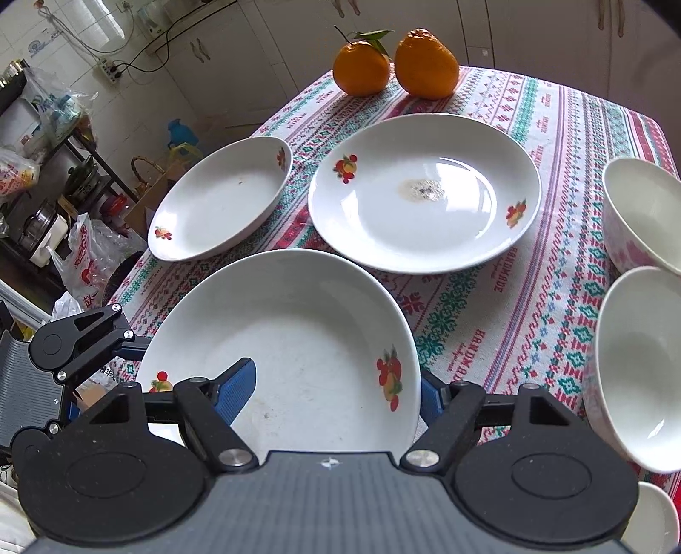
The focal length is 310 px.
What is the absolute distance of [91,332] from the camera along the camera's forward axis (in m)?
0.186

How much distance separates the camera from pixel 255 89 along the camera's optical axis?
1.288 metres

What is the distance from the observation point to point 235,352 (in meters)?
0.182

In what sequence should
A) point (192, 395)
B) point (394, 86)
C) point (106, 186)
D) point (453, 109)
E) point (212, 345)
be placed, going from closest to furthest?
point (192, 395), point (212, 345), point (453, 109), point (394, 86), point (106, 186)

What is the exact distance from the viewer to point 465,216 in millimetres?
226

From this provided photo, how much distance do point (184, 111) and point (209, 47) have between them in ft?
1.784

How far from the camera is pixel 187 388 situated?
8.5 cm

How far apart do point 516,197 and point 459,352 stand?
12.7cm

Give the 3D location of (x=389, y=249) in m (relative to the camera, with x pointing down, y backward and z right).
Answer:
(-0.032, -0.229, 0.044)

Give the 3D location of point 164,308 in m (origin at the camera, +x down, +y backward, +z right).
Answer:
(0.016, -0.286, -0.164)

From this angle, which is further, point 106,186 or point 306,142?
point 106,186

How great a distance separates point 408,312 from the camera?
0.666 feet

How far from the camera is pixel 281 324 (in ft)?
0.587

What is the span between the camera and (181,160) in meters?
1.178

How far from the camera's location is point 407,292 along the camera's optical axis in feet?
0.692

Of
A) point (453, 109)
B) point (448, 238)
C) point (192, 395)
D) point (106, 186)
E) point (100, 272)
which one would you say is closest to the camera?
point (192, 395)

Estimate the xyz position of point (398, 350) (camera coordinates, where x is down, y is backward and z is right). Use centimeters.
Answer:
(2.4, -13.0, 2.9)

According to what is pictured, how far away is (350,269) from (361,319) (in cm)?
2.5

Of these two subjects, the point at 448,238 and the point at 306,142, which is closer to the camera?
the point at 448,238

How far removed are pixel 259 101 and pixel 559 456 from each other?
1.688 meters

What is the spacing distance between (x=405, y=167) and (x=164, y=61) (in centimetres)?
185.1

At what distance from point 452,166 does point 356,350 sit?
0.201 meters
